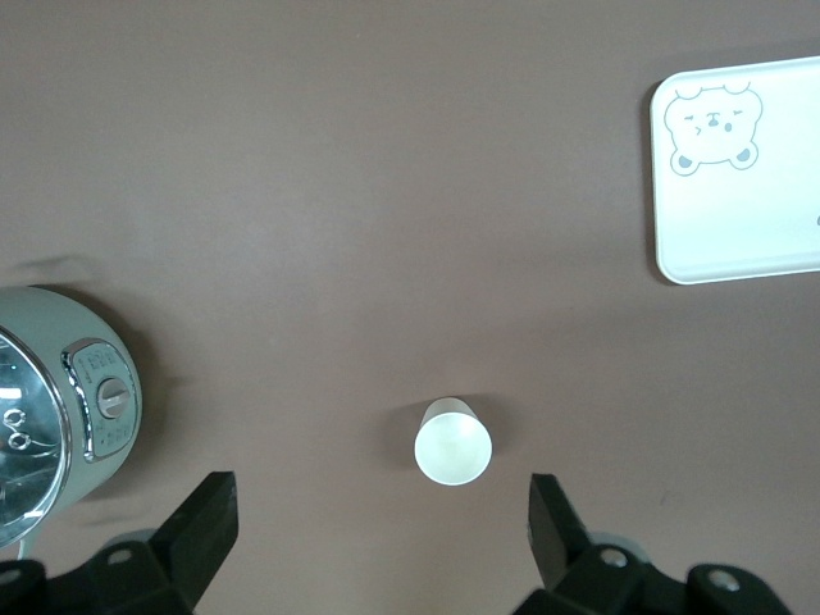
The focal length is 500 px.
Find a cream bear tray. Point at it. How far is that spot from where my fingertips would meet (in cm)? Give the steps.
Where the fingertips would meet: pixel (382, 500), depth ≈ 16.4 cm
Cream bear tray: pixel (756, 192), depth ≈ 53.3 cm
Forward = object depth - fingertip depth = 53.3 - 16.4 = 36.9 cm
Right of the fingertips ≈ 38.1 cm
Down from the fingertips ≈ -19.3 cm
Distance = sqrt(forward^2 + right^2 + down^2) = sqrt(36.9^2 + 38.1^2 + (-19.3)^2) = 56.4 cm
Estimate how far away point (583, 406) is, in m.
0.571
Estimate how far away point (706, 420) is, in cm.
57.1
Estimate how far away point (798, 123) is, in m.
0.522
